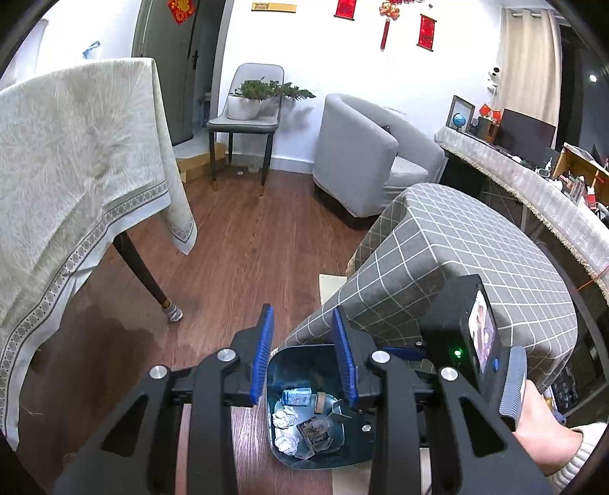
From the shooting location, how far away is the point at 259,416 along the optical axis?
495 mm

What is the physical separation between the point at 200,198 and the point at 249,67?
0.962m

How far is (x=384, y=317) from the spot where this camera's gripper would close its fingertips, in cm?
24.5

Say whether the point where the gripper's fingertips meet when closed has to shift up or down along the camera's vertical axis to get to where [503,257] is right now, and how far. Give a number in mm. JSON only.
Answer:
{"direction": "up", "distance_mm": 25}

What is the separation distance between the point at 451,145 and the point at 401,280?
1.654m

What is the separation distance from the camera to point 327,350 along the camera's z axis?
40.3 centimetres

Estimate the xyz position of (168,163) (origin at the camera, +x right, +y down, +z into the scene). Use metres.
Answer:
(-0.253, -0.169, 0.368)

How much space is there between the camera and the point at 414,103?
135.1 cm

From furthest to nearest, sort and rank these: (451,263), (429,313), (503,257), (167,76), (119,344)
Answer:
1. (167,76)
2. (119,344)
3. (503,257)
4. (451,263)
5. (429,313)

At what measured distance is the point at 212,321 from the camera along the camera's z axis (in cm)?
69.2

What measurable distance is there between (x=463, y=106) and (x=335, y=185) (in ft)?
4.555

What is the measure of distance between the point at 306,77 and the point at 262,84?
44.3 centimetres

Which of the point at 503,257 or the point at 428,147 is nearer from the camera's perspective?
the point at 503,257

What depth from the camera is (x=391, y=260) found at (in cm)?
31.2

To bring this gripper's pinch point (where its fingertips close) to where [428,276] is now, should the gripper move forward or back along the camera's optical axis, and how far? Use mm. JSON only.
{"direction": "forward", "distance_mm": 135}

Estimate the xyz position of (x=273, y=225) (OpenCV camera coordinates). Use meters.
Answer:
(-0.144, -0.134, 1.150)

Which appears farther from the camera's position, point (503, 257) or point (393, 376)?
point (503, 257)

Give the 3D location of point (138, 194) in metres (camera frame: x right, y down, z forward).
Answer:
(-0.270, -0.096, 0.308)

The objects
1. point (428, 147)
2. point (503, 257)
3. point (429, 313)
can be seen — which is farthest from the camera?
point (428, 147)

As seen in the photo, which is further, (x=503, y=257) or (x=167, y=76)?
(x=167, y=76)

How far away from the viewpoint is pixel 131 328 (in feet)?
1.933

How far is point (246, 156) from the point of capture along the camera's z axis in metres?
1.644

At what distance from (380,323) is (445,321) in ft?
0.829

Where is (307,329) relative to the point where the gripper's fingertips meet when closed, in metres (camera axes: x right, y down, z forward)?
(0.009, 0.102, 0.270)

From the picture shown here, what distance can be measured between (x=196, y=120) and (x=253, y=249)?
2.301 m

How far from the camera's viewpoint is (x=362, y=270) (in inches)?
13.91

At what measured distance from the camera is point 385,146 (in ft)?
2.884
